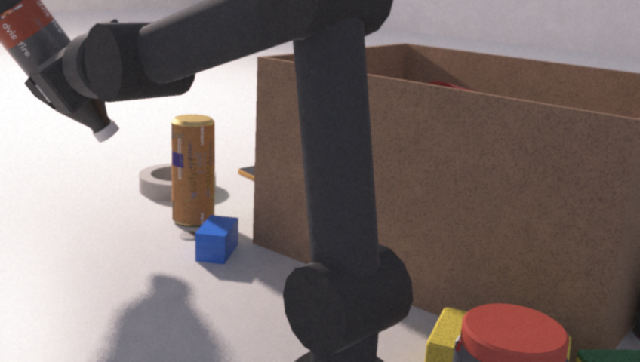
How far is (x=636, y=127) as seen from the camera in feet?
1.69

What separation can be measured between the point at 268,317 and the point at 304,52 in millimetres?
297

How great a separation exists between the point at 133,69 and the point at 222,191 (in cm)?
47.2

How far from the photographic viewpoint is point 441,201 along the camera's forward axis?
636 millimetres

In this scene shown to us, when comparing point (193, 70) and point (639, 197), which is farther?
point (639, 197)

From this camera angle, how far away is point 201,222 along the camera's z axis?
84.8cm

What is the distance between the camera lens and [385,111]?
25.78 inches

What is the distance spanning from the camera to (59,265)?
0.73 meters

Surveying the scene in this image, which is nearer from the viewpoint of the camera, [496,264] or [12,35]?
[496,264]

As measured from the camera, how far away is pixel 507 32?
341.6 cm

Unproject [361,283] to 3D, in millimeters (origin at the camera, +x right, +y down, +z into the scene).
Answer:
(27, 68, 452)

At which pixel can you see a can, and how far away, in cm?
[192, 169], 82.3 cm

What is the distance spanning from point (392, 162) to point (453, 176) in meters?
0.07

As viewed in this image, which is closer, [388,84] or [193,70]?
[193,70]

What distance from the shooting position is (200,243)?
29.42 inches

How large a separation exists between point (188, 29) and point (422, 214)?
287 millimetres

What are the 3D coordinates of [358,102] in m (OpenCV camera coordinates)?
(0.025, -0.050, 0.441)

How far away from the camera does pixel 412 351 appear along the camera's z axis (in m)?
0.60
